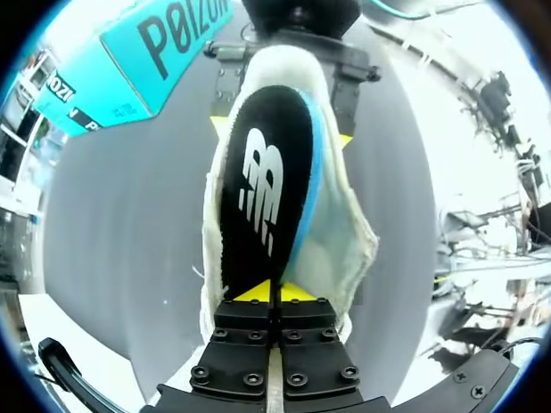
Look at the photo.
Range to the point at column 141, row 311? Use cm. ~14.8 cm
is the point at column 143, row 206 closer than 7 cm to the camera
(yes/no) No
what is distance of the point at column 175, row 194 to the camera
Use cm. ~17.9 cm
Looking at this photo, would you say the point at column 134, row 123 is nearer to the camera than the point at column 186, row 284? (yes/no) No
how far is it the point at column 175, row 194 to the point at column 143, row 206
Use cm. ~4.4 cm
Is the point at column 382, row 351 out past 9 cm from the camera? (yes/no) Yes
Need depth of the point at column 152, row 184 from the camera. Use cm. ~18.0 cm
